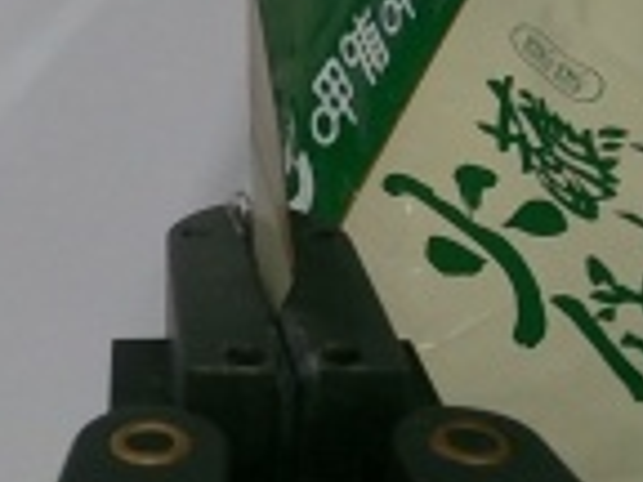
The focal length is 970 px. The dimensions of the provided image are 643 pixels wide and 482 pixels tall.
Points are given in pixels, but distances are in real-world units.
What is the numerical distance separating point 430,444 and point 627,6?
0.127 meters

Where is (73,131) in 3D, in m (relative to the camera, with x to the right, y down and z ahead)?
(-0.041, -0.018, 0.156)

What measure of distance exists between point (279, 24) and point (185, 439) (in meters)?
0.057

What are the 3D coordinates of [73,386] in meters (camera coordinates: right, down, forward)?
(-0.037, 0.022, 0.142)

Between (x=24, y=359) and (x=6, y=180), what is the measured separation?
30 millimetres

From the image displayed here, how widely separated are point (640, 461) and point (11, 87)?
0.110 m

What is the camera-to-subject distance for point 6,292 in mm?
145

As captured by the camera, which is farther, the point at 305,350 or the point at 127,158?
the point at 127,158

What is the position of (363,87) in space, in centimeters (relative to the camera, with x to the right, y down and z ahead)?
(0.5, -2.1, 13.7)

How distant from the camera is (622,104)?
0.169 metres

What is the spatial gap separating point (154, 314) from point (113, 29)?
0.171 ft

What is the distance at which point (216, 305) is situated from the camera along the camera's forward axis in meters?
0.093

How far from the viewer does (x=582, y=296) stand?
14.4cm

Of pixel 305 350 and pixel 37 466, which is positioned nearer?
pixel 305 350

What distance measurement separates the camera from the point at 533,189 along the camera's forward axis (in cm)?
15.5

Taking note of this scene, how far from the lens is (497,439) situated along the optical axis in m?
0.079

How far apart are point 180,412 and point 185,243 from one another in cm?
3.9

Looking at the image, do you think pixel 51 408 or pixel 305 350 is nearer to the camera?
pixel 305 350

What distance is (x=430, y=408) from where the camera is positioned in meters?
0.083

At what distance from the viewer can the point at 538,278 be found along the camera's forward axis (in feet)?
0.456

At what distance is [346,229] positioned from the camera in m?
0.131
